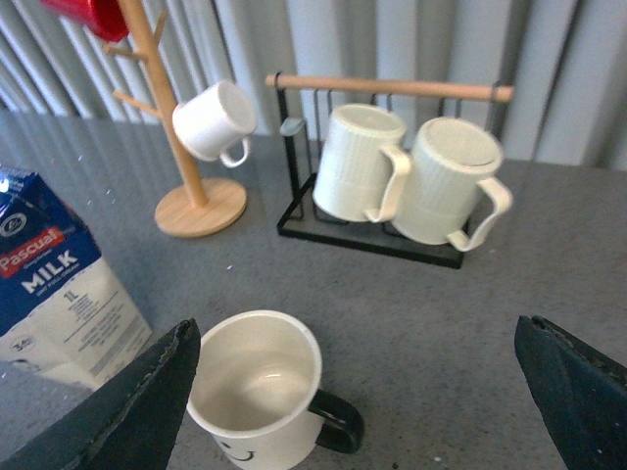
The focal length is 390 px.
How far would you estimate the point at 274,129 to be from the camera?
71.2 cm

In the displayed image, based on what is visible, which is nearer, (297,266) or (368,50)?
(297,266)

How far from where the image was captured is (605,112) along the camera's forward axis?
20.59 inches

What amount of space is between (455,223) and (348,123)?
137mm

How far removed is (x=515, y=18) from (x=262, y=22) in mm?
358

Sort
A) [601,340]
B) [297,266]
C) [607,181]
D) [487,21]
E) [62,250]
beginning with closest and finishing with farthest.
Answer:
[62,250] → [601,340] → [297,266] → [487,21] → [607,181]

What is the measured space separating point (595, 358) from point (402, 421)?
0.266 m

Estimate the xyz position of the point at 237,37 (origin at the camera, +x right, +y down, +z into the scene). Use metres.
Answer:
(-0.119, -0.316, 0.606)

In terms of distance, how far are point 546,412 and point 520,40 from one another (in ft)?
1.843

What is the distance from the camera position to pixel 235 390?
0.326m

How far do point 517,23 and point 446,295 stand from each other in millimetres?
371

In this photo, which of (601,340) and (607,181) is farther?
(607,181)

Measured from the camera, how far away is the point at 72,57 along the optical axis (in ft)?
2.573

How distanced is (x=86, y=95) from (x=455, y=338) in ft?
2.903

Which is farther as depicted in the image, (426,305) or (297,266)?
(297,266)

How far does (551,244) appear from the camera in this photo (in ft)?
1.456

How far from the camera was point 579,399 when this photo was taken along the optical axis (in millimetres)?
78

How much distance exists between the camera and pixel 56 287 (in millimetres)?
300

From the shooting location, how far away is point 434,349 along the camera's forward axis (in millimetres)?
358

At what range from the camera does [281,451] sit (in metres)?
0.263

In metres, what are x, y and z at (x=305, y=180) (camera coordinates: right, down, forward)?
(-0.013, -0.088, 0.579)

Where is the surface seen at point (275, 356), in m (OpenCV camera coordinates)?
(-0.032, 0.099, 0.328)

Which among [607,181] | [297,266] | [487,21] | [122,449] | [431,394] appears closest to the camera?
[122,449]
